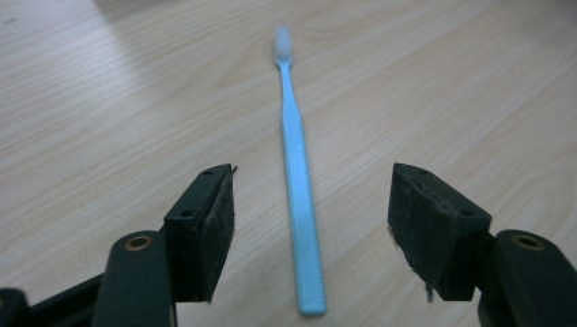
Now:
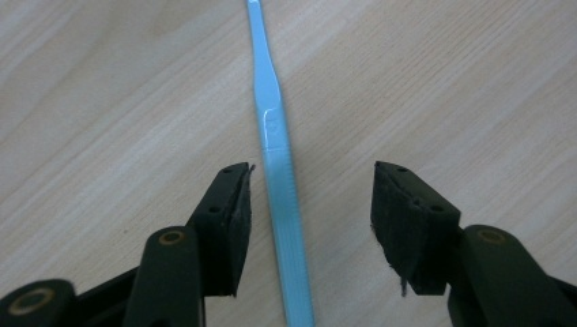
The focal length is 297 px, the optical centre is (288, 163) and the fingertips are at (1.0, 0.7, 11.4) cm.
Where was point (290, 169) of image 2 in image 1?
[305, 167]
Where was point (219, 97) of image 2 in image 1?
[257, 122]
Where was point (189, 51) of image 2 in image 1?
[239, 97]
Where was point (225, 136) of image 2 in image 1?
[256, 146]
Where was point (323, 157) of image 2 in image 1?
[332, 165]
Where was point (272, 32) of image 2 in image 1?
[297, 88]
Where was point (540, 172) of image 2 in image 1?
[512, 188]
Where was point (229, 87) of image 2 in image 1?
[263, 118]
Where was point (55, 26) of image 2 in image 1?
[155, 79]
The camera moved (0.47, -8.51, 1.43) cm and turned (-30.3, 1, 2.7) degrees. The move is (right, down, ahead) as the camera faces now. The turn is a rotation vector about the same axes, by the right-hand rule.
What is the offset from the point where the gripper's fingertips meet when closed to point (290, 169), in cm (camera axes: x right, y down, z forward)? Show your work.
Same point in image 1: (305, 167)
Lens distortion: small
With the camera's turn undone = (305, 167) rotated by (30.3, -1, -2.7) degrees = (298, -6)
Disparity in y = -6 - 169 = -175 px
Pixels from centre = -6 - 163 = -169 px
Depth = (focal length · move down - pixels from centre · move ahead) / disparity = (297 · (-8.51) - (-169) · 1.43) / (-175) = (-2527.47 - (-241.67)) / (-175) = -2285.8 / (-175) = 13.1 cm
Right of the camera = (x - centre x) · depth / focal length = (290 - 288) · 13.1 / 297 = 0.1 cm
Down from the camera = (y - centre y) · depth / focal length = (169 - 163) · 13.1 / 297 = 0.3 cm
From the fingertips = (right, down, depth) - fingertips = (0.1, 0.3, 13.1) - (1.0, 0.7, 11.4) = (-0.9, -0.4, 1.7) cm
Would closing now pinch that exact spot? no
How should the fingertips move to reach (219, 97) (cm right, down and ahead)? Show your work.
Same point in image 1: (257, 122)
Lens distortion: small
With the camera's turn undone = (257, 122) rotated by (30.3, -1, -2.7) degrees = (236, -68)
Disparity in y = -68 - 97 = -165 px
Pixels from centre = -68 - 163 = -231 px
Depth = (focal length · move down - pixels from centre · move ahead) / disparity = (297 · (-8.51) - (-231) · 1.43) / (-165) = (-2527.47 - (-330.33)) / (-165) = -2197.14 / (-165) = 13.3 cm
Right of the camera = (x - centre x) · depth / focal length = (219 - 288) · 13.3 / 297 = -3.1 cm
Down from the camera = (y - centre y) · depth / focal length = (97 - 163) · 13.3 / 297 = -3.0 cm
From the fingertips = (right, down, depth) - fingertips = (-3.1, -3.0, 13.3) - (1.0, 0.7, 11.4) = (-4.1, -3.7, 1.9) cm
Would closing now pinch that exact spot? no
